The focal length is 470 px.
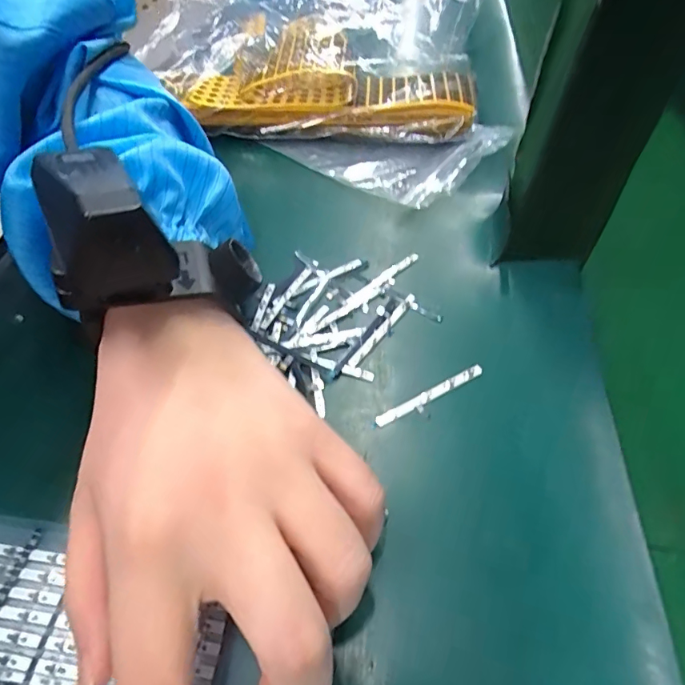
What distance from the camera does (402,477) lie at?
202 millimetres

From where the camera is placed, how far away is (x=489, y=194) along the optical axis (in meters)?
0.32

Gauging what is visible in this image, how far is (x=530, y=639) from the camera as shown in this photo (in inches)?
6.32

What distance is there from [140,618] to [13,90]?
0.23 m

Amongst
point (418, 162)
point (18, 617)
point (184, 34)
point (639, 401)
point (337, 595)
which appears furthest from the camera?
point (184, 34)

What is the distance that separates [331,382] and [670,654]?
159 millimetres

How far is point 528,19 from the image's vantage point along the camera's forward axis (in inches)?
23.25

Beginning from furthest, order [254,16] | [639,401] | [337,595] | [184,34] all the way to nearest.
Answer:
[184,34], [254,16], [639,401], [337,595]

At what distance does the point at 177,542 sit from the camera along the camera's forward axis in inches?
5.15

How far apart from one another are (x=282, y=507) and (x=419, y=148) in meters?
0.30

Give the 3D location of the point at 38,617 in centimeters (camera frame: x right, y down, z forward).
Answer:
(-10.8, 9.8, 16.6)

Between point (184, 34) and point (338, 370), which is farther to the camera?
point (184, 34)

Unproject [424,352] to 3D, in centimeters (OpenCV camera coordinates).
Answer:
(4.2, 0.5, 23.7)

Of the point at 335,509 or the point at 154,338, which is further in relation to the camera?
the point at 154,338

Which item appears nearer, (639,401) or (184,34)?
(639,401)

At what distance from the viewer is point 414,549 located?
18.3 centimetres

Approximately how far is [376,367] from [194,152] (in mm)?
132

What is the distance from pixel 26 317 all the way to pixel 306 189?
0.691 ft

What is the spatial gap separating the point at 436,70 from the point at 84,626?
0.43 m

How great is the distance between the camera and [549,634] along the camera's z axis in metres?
0.16

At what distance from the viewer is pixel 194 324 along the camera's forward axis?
0.585 ft

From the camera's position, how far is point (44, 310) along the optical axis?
262mm

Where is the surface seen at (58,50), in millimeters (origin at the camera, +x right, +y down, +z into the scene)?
(-131, -135, 215)
